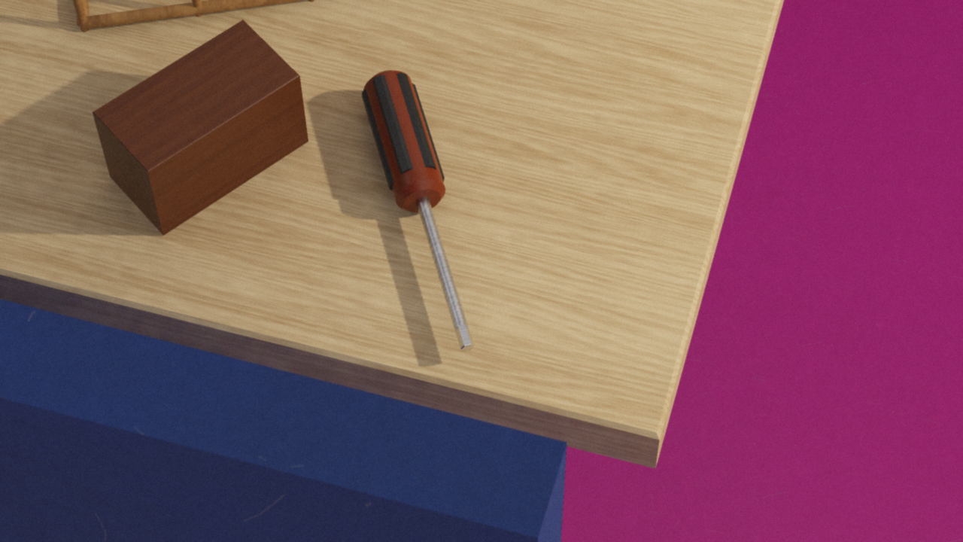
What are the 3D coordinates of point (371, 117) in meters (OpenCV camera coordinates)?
(-0.051, -0.070, 0.914)

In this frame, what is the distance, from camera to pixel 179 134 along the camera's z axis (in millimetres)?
868

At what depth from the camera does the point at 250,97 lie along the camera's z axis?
87.9cm

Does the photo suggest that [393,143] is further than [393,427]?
Yes

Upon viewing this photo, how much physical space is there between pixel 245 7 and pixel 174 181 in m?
0.129

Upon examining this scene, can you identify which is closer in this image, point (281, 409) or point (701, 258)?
point (281, 409)

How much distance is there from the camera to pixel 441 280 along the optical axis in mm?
868

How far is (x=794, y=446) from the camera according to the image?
170.8 centimetres

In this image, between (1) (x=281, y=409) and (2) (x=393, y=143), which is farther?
(2) (x=393, y=143)

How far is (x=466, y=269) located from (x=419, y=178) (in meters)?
0.045

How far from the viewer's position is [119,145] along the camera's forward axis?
871 millimetres

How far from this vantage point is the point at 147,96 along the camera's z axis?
0.880 meters

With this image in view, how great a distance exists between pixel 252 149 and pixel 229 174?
15 mm

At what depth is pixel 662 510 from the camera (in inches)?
65.94

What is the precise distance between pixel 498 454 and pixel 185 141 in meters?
0.529

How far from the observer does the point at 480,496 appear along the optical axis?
0.357 metres

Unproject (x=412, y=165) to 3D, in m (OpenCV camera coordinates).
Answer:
(-0.031, -0.047, 0.890)

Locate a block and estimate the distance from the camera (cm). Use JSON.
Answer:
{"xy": [202, 126], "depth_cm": 87.1}
